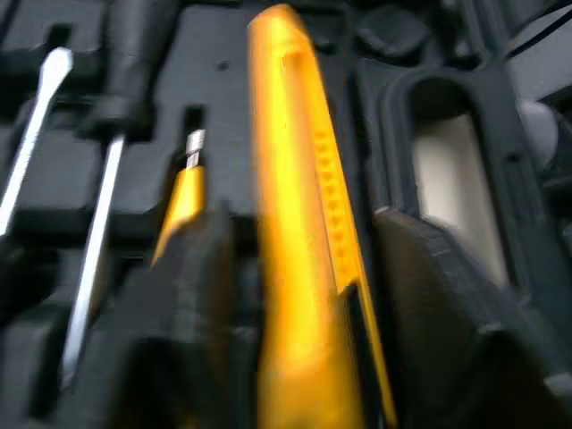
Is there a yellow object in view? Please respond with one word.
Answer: Yes
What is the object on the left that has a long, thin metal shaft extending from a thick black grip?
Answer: It appears to be a screwdriver.
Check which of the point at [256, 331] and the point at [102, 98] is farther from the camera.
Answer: point at [102, 98]
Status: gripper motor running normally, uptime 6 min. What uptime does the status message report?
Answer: The reported uptime is 6 minutes.
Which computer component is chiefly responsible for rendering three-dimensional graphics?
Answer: The graphics processing unit
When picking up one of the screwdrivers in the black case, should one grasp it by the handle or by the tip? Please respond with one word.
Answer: Handle
